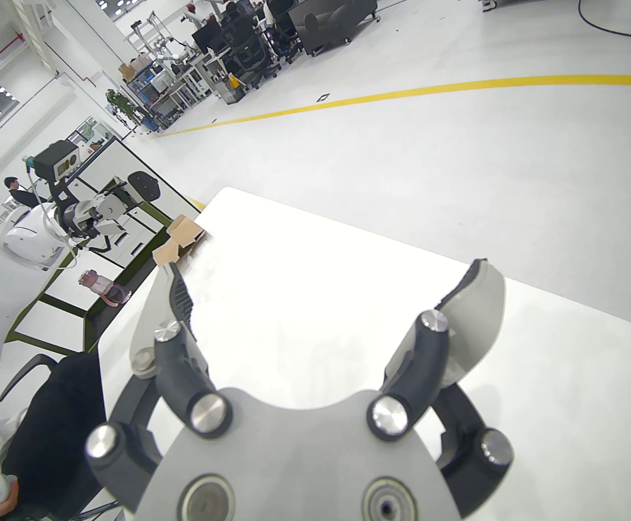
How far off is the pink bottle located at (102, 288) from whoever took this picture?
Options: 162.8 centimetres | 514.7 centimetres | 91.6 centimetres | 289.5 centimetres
91.6 centimetres
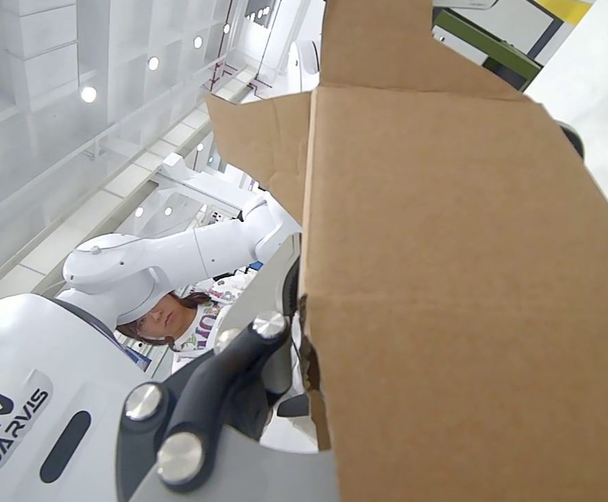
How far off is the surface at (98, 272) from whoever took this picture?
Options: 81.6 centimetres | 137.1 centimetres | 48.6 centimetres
48.6 centimetres
